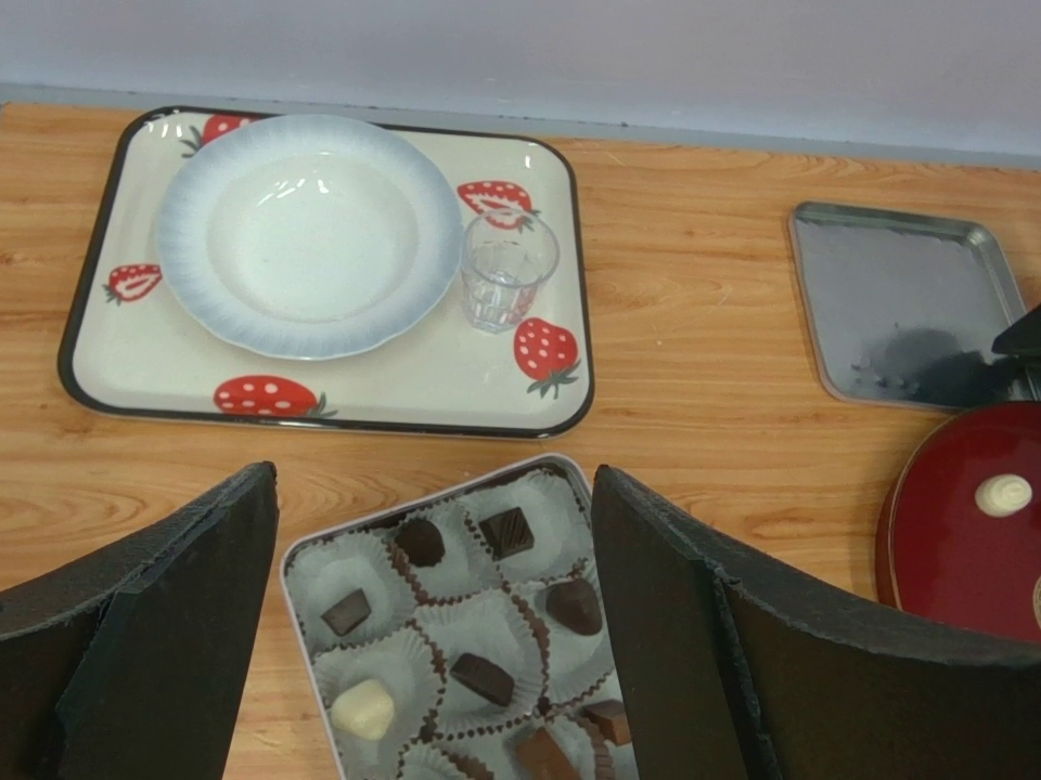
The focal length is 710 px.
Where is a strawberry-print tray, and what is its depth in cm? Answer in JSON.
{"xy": [453, 380], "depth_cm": 49.1}
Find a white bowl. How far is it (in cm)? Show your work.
Position in the image: (309, 218)
Edge pixels: (156, 237), (461, 237)
Size in the image = 461 - 156 = 305 px
Actual size ≈ 20.8 cm
Distance = focal length × actual size / size in the image = 710 × 20.8 / 305 = 48.4 cm
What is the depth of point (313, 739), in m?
0.39
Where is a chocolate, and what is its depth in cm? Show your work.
Position in the image: (477, 673)
Edge pixels: (455, 660), (512, 694)
Size in the image = √((512 - 455)² + (694 - 660)²) = 66 px
Actual size ≈ 3.6 cm
Distance = focal length × actual size / size in the image = 710 × 3.6 / 66 = 38.7 cm
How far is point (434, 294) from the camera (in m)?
0.48
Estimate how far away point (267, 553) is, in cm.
13.8
